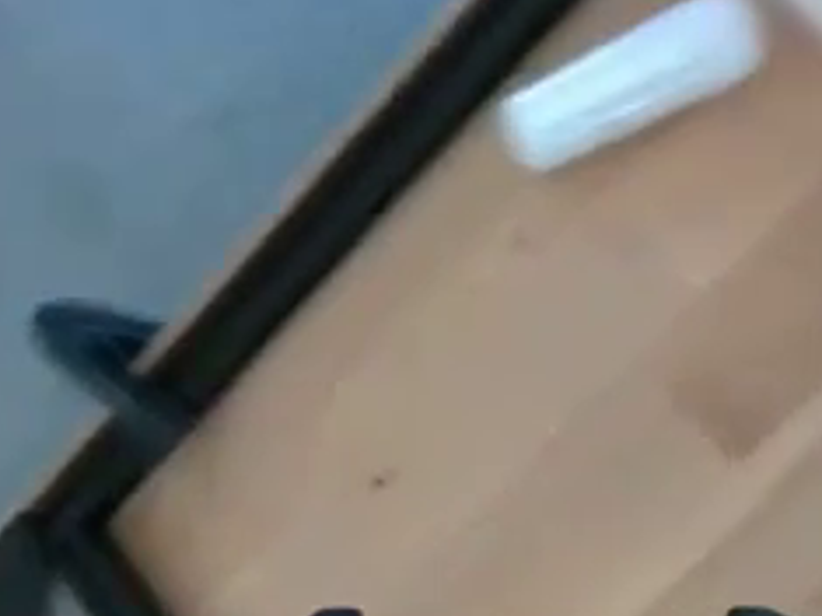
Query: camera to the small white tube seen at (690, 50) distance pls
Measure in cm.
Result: 33.7 cm
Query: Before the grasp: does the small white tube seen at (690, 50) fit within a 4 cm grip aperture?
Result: yes
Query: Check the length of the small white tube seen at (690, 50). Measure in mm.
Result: 83 mm
